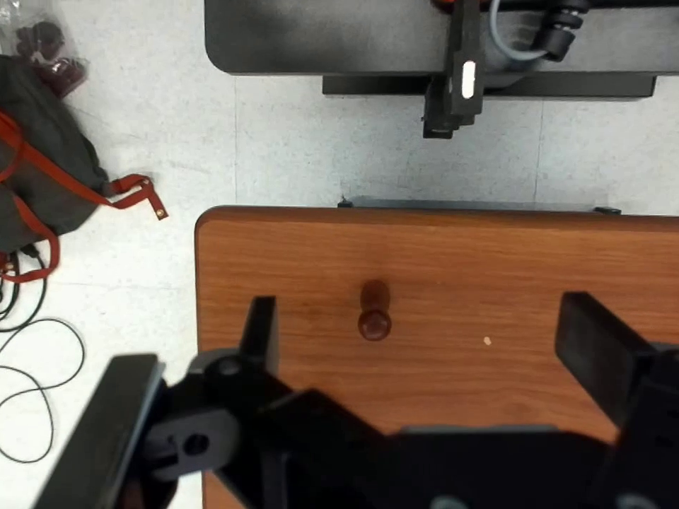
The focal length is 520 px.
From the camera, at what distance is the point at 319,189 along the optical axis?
109.1 cm

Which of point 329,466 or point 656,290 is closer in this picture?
point 329,466

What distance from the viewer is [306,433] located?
0.086 meters

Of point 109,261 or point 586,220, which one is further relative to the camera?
point 109,261

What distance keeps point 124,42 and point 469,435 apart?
1.171 m

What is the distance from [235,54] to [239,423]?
0.945 ft

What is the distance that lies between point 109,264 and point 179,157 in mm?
307

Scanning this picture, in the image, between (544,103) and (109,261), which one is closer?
(544,103)

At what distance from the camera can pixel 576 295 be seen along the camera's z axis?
0.153 metres

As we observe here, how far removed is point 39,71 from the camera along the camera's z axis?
105.7 centimetres

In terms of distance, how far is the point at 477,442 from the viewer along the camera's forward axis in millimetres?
93

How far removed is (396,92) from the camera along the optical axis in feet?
3.324

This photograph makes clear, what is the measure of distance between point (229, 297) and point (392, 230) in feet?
0.391

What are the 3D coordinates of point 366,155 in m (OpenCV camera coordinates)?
(0.054, -0.204, 1.065)

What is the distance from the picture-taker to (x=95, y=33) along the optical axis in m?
1.062

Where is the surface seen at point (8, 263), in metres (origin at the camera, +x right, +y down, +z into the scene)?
(-0.773, 0.021, 1.200)

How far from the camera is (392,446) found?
0.083 metres

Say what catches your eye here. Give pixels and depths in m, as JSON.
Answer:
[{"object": "peg", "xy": [375, 312], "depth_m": 0.273}]
